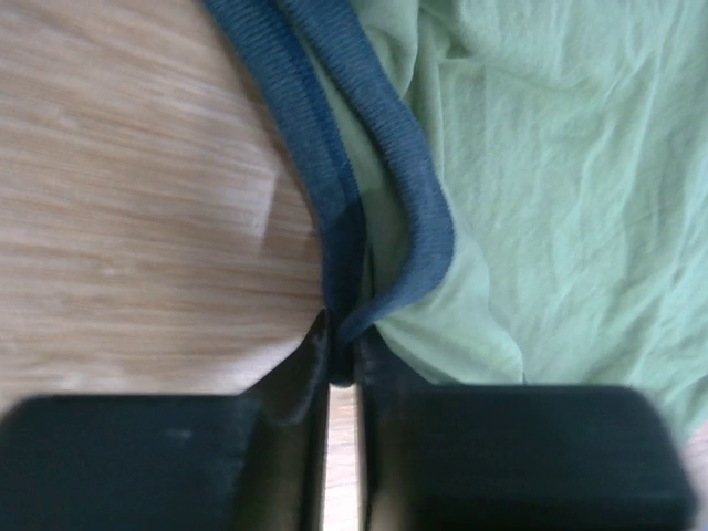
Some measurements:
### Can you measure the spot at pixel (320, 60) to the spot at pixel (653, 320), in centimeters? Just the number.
24.2

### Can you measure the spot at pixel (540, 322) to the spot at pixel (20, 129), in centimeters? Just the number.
20.7

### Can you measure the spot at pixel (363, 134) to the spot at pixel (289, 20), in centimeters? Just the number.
3.6

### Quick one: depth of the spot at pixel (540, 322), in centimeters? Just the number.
20.9

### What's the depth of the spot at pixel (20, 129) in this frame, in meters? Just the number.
0.093

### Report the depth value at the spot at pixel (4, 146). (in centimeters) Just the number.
9.3

